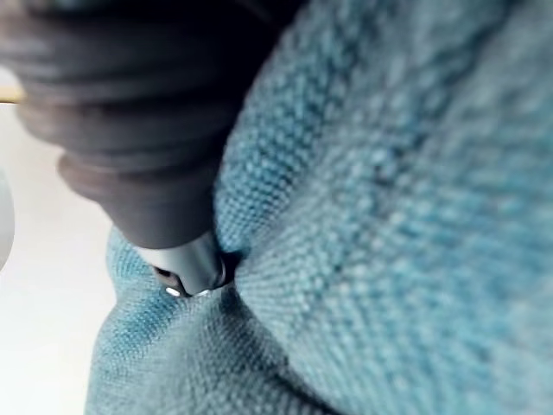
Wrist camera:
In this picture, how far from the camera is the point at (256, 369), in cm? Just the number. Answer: 7.2
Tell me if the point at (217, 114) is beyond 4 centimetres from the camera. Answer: Yes
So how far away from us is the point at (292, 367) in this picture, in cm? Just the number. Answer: 7.1
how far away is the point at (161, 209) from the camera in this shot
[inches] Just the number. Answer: 3.1
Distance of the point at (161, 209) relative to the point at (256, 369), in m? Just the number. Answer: 0.054
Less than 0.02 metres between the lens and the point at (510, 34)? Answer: No
